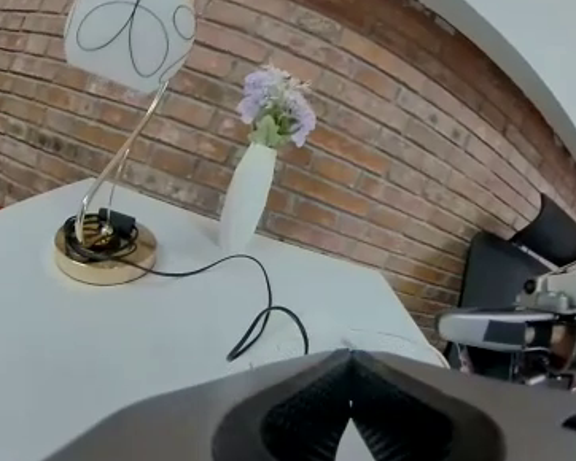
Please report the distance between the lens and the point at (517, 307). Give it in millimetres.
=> ~172 millimetres
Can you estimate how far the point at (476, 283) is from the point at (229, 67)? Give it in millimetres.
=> ~841 millimetres
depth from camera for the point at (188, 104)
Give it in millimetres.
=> ~510 millimetres
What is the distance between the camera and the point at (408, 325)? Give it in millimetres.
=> ~434 millimetres
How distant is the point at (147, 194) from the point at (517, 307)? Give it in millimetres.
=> ~733 millimetres
